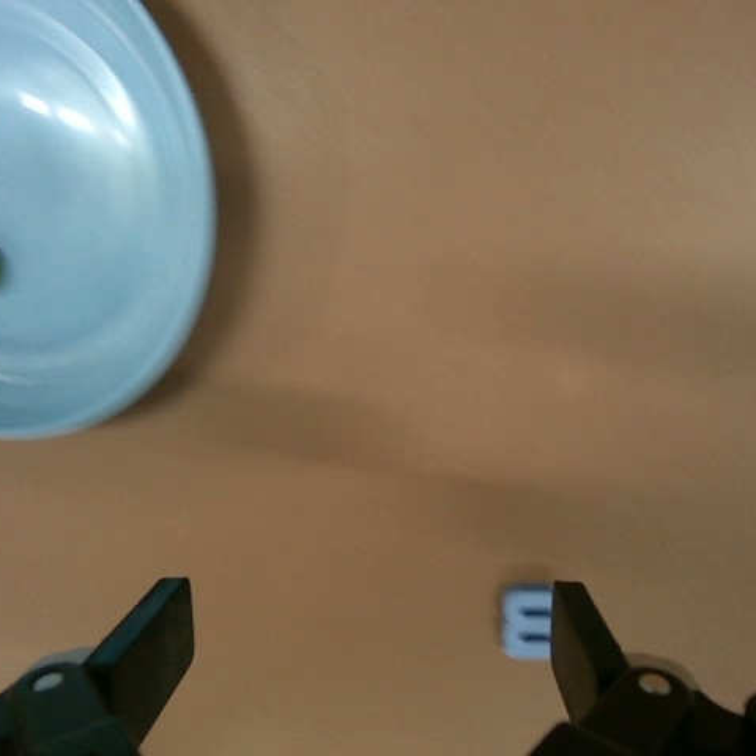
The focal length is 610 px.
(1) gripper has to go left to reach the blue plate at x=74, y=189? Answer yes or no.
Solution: yes
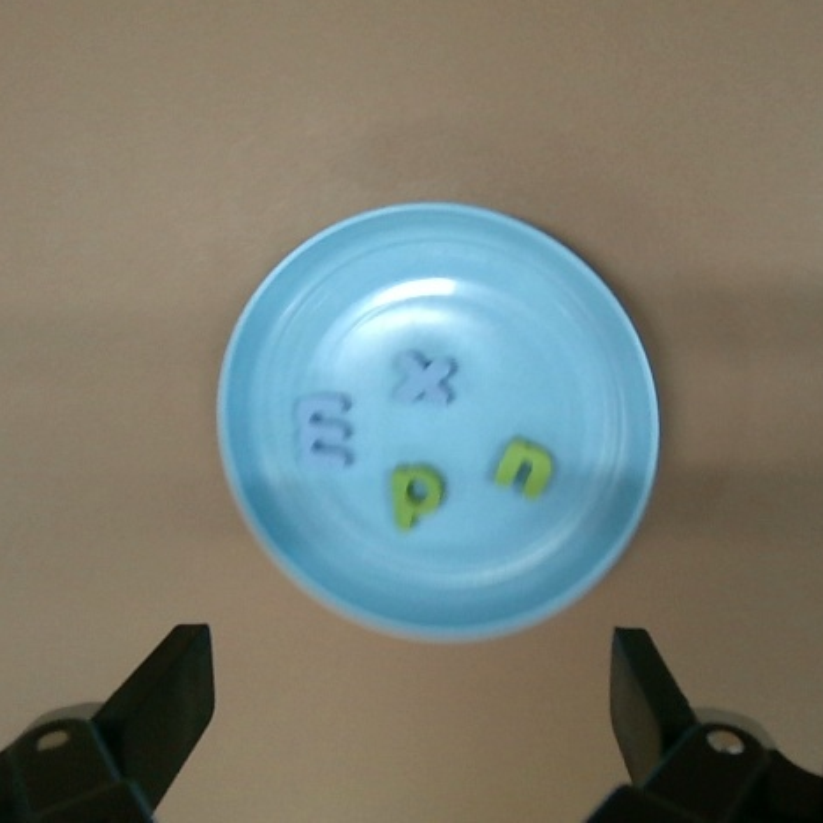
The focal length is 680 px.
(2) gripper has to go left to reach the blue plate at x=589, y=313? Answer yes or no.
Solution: no
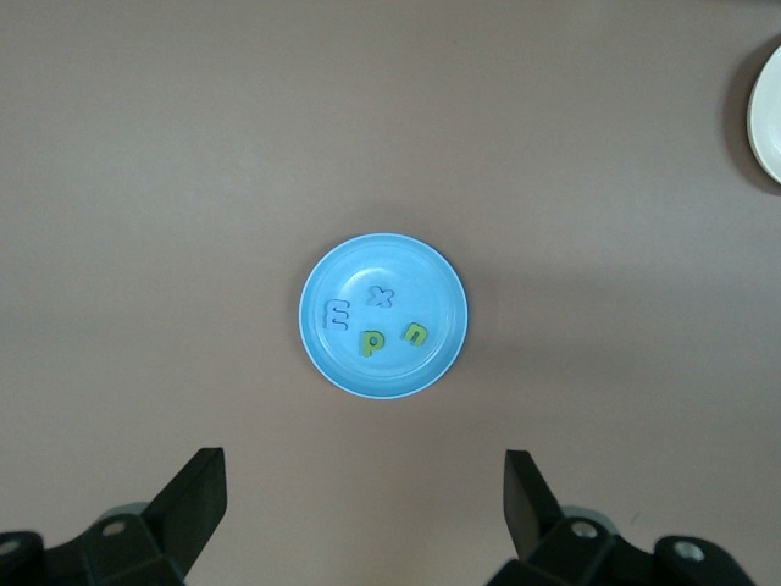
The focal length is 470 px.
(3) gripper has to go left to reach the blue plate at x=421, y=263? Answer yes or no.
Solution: no
